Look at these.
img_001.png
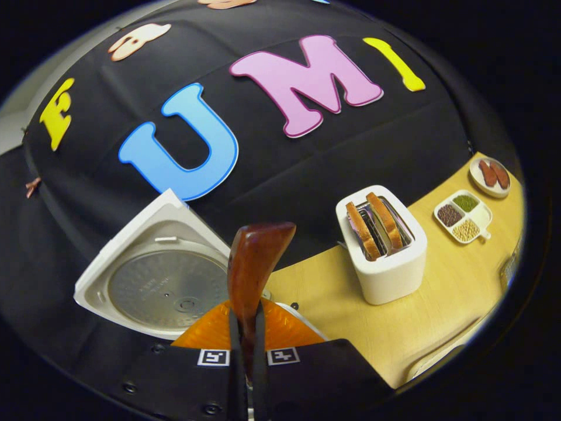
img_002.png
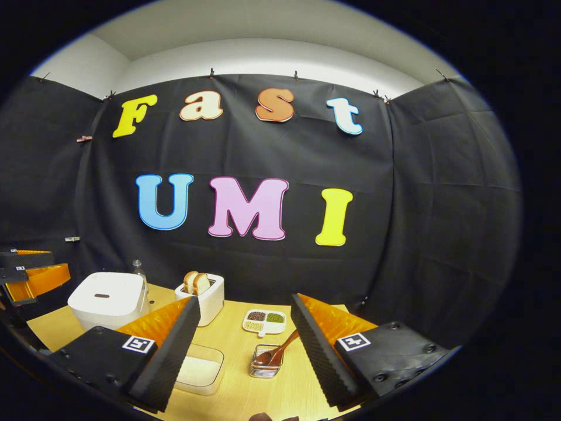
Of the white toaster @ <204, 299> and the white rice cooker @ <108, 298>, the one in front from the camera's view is the white rice cooker.
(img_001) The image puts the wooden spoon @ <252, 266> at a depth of 91 mm.
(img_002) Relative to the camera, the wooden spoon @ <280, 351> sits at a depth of 346 mm.
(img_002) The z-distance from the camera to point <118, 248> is 721 mm.
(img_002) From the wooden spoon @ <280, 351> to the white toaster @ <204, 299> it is 301 mm.
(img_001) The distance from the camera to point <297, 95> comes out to 395 mm.
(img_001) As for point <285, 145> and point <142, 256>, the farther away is point <285, 145>.
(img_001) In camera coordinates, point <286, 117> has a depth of 418 mm.
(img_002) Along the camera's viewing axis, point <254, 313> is 636 mm out.
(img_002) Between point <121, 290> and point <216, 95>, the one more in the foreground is point <121, 290>.
